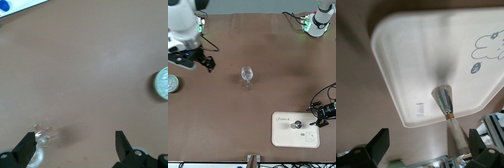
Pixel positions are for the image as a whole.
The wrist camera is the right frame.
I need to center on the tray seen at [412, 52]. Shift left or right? left
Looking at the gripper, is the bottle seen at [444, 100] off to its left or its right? right
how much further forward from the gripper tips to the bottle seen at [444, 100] 0.070 metres
